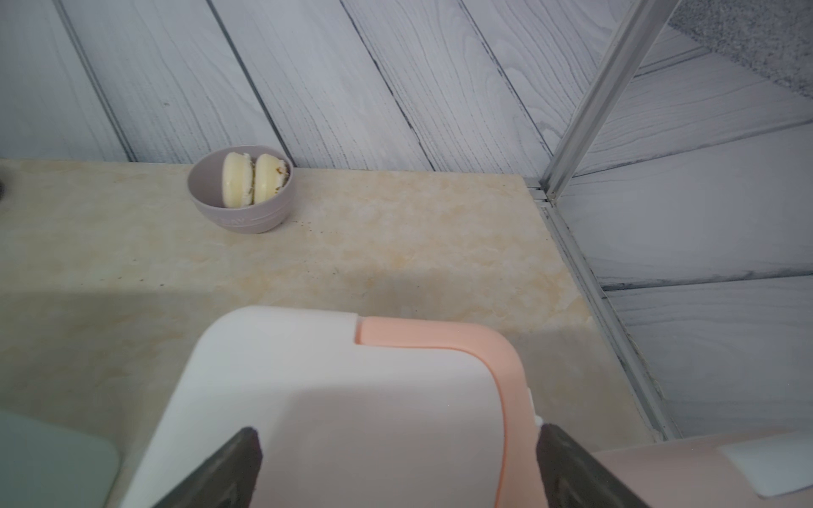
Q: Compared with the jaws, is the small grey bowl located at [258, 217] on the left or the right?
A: left
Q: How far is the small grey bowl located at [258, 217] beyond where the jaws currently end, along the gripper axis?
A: 24.2 centimeters
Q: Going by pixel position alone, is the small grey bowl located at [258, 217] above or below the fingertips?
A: above
